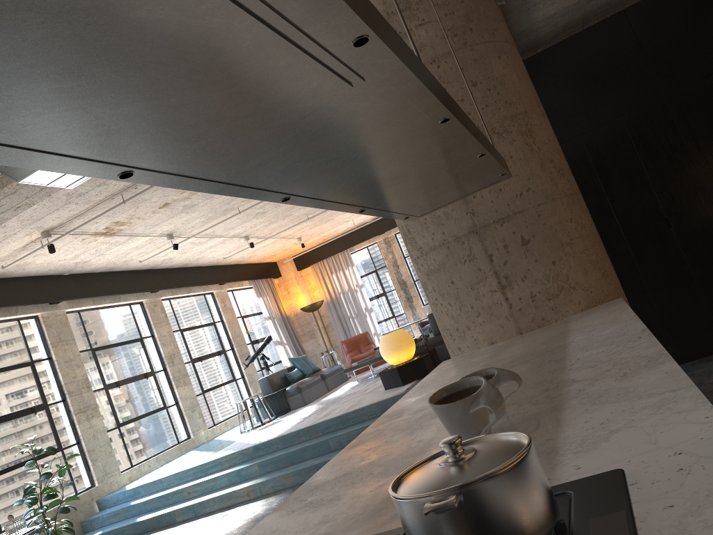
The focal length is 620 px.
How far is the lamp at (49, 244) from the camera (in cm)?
714.0
